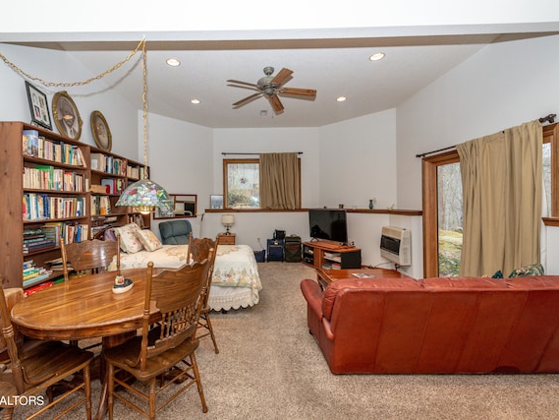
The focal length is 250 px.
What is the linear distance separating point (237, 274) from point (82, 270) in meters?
1.52

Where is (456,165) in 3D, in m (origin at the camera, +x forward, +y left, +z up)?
(3.48, -2.37, 0.59)

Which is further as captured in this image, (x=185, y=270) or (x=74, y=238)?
(x=74, y=238)

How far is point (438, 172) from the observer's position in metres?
3.80

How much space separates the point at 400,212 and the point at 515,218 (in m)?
1.71

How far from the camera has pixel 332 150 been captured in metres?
5.51

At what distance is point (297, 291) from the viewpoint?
3.75 m

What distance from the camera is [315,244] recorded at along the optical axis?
16.8ft

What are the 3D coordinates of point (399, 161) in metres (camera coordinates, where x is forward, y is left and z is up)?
(4.52, -2.10, 0.85)

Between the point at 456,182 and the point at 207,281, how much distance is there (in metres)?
3.45

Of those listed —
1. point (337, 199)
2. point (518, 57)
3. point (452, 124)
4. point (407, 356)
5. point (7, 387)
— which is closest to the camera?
point (7, 387)

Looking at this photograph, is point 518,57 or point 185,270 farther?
point 518,57

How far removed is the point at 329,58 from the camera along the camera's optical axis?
3021 mm

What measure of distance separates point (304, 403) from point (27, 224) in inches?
115

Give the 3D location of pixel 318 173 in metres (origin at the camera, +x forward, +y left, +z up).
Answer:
(5.81, -0.89, 0.83)

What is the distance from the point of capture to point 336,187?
18.0 ft

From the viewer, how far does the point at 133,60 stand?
9.79ft

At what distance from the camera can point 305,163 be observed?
580 cm

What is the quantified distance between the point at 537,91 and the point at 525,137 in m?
0.45

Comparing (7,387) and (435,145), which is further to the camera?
(435,145)

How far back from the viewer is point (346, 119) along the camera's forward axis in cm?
523

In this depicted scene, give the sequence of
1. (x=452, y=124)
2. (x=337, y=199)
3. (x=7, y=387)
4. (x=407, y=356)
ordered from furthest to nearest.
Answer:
1. (x=337, y=199)
2. (x=452, y=124)
3. (x=407, y=356)
4. (x=7, y=387)

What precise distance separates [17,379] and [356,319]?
6.08 ft
